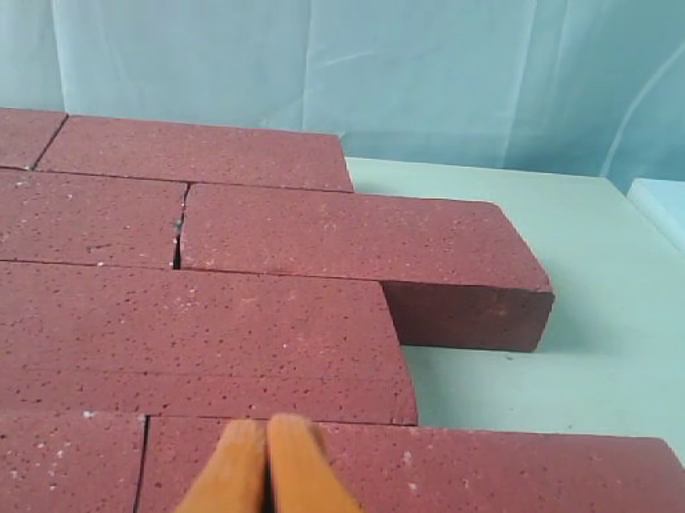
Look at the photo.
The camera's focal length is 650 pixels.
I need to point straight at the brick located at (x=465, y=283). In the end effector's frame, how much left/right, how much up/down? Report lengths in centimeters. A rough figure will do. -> 12 centimeters right, then 6 centimeters down
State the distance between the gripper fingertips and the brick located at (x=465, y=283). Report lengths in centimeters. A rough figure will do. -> Approximately 31 centimeters
